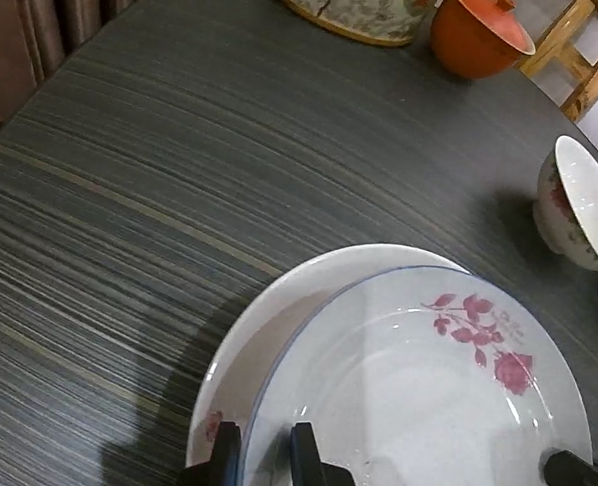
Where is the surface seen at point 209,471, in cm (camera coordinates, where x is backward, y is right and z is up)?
(-8.2, -2.2, -5.5)

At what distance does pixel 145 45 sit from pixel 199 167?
103 mm

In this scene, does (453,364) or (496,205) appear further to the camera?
(496,205)

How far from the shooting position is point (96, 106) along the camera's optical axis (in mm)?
185

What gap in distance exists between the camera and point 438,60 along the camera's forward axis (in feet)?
1.028

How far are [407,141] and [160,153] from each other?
155 millimetres

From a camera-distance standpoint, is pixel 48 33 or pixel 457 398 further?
pixel 48 33

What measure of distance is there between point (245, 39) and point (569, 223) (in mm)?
245

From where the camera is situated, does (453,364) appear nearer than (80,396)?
No

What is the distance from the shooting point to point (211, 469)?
3.24 inches

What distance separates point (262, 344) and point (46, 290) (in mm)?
98

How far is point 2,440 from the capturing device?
111mm

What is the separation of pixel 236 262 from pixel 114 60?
0.149 meters

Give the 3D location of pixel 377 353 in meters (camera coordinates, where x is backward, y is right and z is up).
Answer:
(-0.143, 0.031, -0.041)

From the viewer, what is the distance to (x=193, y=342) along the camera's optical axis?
156mm

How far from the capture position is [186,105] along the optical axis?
0.664ft

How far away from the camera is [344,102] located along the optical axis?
243 millimetres

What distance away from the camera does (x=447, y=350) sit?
0.155 meters

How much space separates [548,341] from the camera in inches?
6.23

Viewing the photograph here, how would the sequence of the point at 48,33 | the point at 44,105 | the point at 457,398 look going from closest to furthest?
the point at 457,398 → the point at 44,105 → the point at 48,33

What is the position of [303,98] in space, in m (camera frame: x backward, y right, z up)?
(-0.232, 0.004, 0.090)

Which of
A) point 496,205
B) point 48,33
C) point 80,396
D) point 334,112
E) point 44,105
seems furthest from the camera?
point 48,33

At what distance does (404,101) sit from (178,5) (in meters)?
0.174
